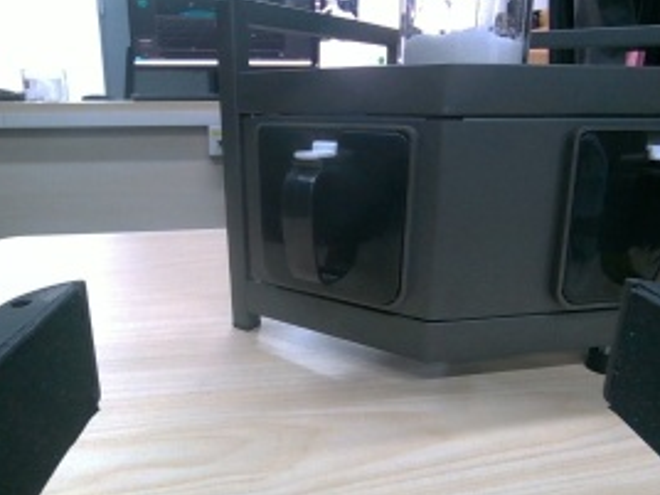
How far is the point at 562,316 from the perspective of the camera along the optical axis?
0.685 feet

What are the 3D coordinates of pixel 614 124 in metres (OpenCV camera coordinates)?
(0.098, -0.042, 0.191)

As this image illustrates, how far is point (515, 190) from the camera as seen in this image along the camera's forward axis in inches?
7.45

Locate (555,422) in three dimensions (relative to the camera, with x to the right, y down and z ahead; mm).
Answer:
(76, 60, 185)

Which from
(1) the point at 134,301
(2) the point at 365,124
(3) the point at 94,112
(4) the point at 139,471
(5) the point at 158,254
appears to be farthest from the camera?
(3) the point at 94,112

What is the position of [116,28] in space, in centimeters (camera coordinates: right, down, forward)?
(-109.3, -112.2, 270.8)

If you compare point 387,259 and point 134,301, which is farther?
point 134,301

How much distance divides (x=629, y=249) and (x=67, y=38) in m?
3.287

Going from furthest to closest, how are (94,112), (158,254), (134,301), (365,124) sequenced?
(94,112), (158,254), (134,301), (365,124)

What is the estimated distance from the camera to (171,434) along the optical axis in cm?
16.9

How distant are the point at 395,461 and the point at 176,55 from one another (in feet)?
6.015

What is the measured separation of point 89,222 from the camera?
1536 mm

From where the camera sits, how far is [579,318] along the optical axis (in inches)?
8.31

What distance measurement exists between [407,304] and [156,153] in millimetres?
1470

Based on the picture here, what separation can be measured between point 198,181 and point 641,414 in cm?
158.0

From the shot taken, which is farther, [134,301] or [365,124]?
[134,301]

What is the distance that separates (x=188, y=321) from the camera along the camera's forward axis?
25.5 cm

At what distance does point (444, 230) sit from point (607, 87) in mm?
74

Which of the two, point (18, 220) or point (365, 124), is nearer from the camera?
point (365, 124)

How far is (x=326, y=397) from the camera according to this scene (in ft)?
0.638

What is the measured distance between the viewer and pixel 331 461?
16.0 cm

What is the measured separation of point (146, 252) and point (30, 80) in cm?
140.5

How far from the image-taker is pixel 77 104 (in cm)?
142.3
